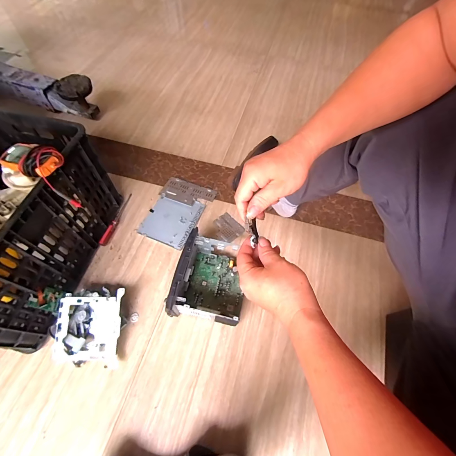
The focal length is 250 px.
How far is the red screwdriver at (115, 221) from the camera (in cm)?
77.8
